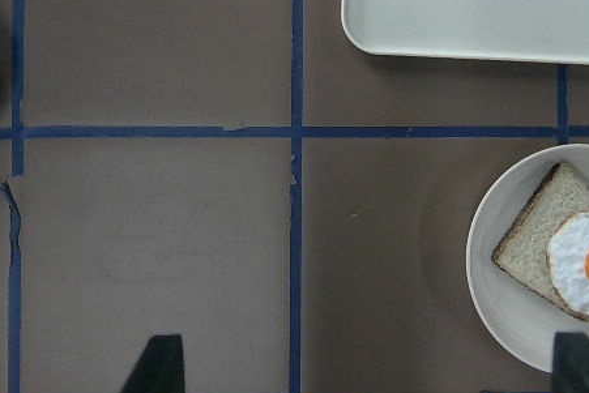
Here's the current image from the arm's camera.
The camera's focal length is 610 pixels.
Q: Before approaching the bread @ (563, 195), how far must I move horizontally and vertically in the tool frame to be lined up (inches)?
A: right by 7.8 / down by 1.5
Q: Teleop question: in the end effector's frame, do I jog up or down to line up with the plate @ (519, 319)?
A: down
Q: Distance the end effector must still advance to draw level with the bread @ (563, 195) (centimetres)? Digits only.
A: 36.4
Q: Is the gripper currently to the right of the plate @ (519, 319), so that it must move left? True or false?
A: False.
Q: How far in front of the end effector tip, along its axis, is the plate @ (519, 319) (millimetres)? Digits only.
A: 358
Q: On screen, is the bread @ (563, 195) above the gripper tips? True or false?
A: True.
